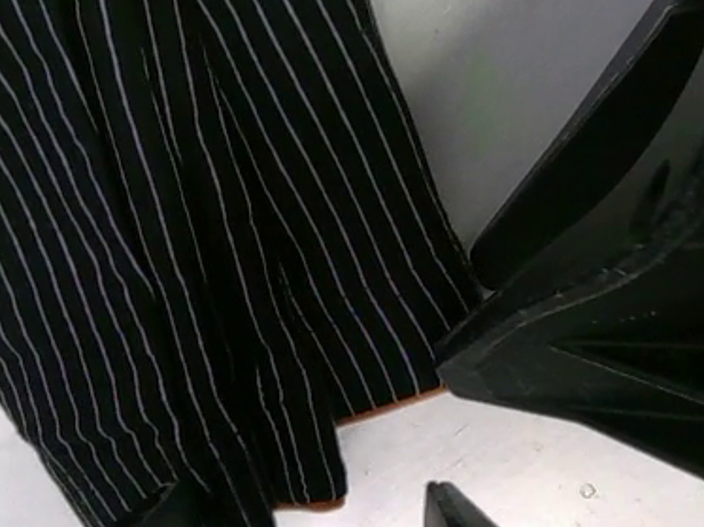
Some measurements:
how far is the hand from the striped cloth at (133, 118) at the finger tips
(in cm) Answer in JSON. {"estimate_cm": 7.7}
